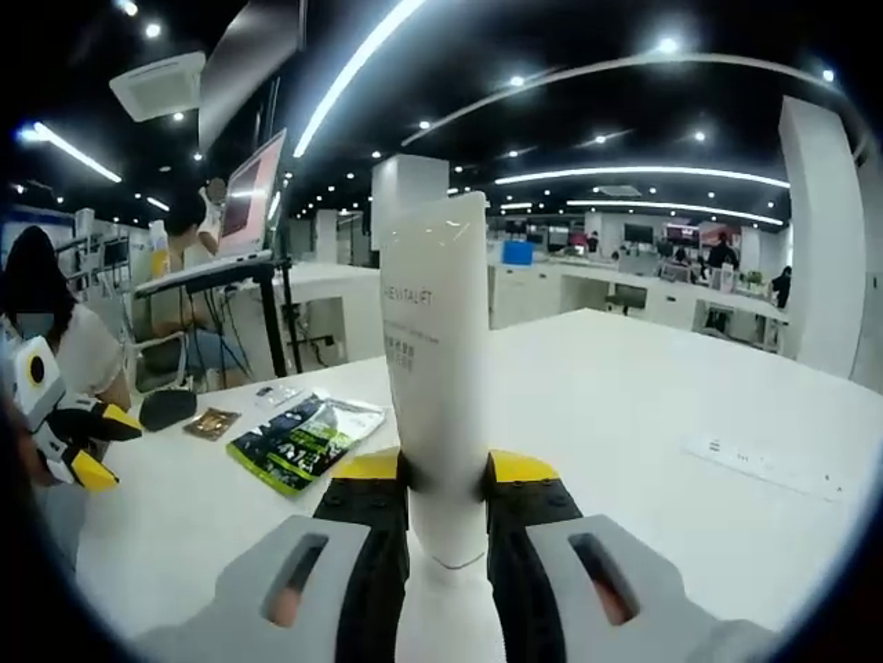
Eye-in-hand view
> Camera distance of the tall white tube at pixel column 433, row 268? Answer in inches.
The tall white tube at pixel column 433, row 268 sits about 3.0 in away.
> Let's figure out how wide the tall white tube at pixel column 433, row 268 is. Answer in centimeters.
It's about 3.1 cm across.
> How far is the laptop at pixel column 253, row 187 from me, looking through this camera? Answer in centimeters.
About 45.5 cm.
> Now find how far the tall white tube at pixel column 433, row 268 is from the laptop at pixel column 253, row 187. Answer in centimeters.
Estimated: 61.1 cm.
